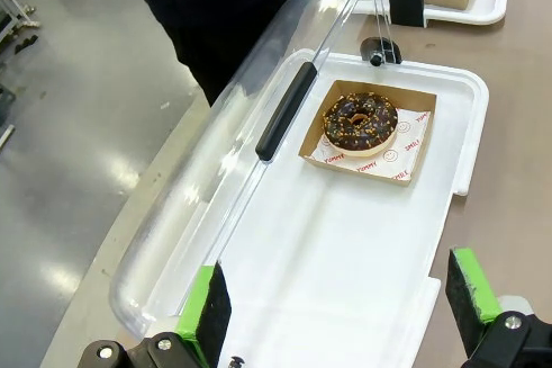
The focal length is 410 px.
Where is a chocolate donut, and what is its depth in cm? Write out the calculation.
Location: (361, 122)
Edge pixels: (324, 124), (396, 124)
Size in the image = 396 - 324 = 72 px
True size ≈ 8.8 cm
Depth = focal length * true size / size in the image = 410 * 8.8 / 72 = 50.1 cm
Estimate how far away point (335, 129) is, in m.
0.494
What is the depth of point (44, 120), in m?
2.303
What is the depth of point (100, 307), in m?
1.433
